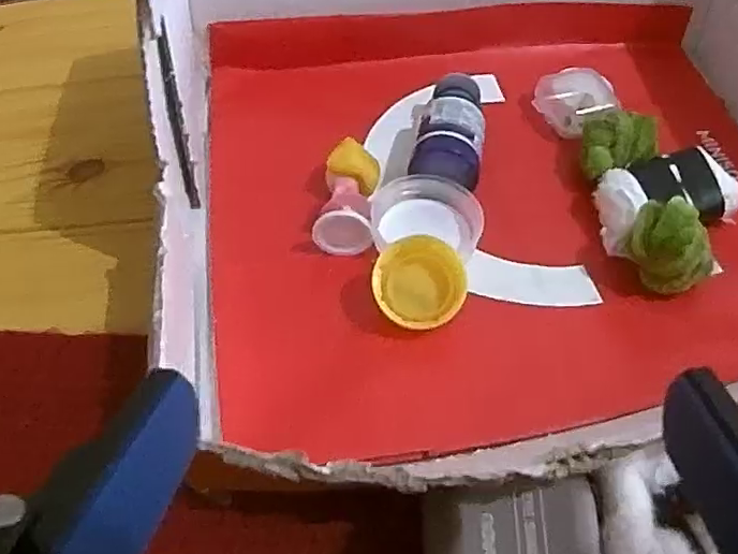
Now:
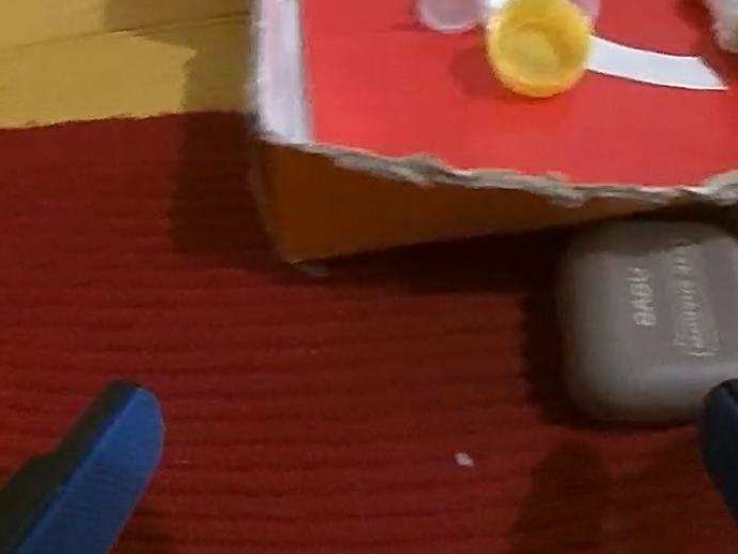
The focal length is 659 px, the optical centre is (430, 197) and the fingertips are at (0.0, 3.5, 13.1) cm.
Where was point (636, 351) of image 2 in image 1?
out of view
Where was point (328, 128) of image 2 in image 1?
[225, 379]
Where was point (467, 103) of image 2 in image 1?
[353, 338]
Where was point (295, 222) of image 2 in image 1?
[199, 473]
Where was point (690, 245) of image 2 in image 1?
[538, 488]
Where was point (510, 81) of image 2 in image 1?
[393, 315]
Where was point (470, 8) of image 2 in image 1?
[360, 235]
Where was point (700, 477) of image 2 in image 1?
out of view
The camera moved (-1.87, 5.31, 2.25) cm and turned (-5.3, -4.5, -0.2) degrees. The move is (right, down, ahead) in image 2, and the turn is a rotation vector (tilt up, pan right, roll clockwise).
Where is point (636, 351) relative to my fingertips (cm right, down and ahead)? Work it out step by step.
In image 1: out of view, so can't triangulate
Depth: about 13.1 cm
Right of the camera: about 4.3 cm
Down from the camera: about 3.2 cm
From the fingertips = (right, down, depth) - fingertips = (4.3, 3.2, 13.1) - (0.0, 3.5, 13.1) = (4.3, -0.3, 0.0) cm
Between the fingers? maybe
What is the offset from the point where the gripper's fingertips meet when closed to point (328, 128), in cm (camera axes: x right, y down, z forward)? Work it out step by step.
In image 1: (225, 379)
Lens distortion: noticeable, but triangulation still works here
Without the rotation = (225, 379) rotated by (5.3, 4.5, 0.2) degrees = (284, 311)
Parallax in y = 311 - 128 = 183 px
Pixels from centre = 311 - 197 = 114 px
Depth = (focal length * move down - pixels from centre * move ahead) / parallax = (659 * 5.31 - 114 * 2.25) / 183 = (3499.29 - 256.5) / 183 = 3242.79 / 183 = 17.7 cm
Right of the camera = (x - centre x) * depth / focal length = (328 - 430) * 17.7 / 659 = -2.7 cm
Down from the camera = (y - centre y) * depth / focal length = (128 - 197) * 17.7 / 659 = -1.9 cm
From the fingertips = (right, down, depth) - fingertips = (-2.7, -1.9, 17.7) - (0.0, 3.5, 13.1) = (-2.7, -5.4, 4.6) cm
Between the fingers? no
